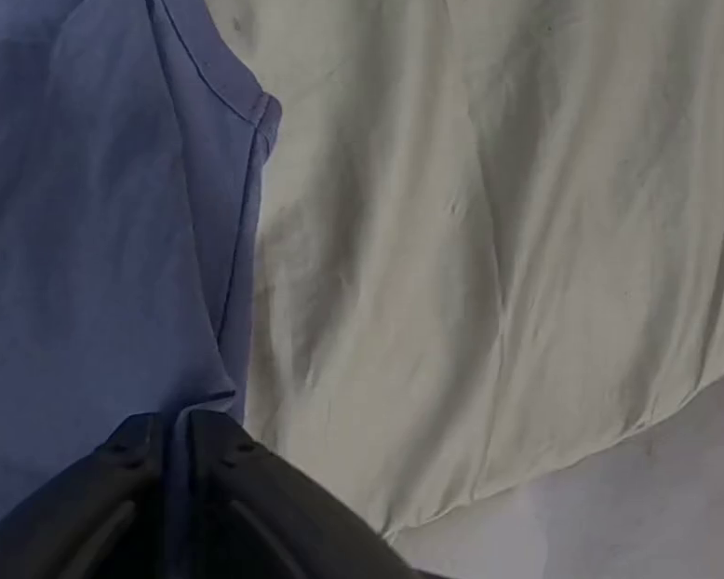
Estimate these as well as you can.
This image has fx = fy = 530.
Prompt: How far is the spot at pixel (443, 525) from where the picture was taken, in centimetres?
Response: 19.5 centimetres

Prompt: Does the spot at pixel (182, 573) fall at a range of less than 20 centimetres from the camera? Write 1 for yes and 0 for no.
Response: 1

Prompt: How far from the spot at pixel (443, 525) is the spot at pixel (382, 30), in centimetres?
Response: 18.6 centimetres

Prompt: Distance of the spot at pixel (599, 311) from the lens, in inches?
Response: 7.4 inches

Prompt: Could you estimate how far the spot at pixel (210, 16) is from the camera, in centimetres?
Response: 17.1 centimetres

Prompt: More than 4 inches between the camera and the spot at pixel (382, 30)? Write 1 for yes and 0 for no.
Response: 1

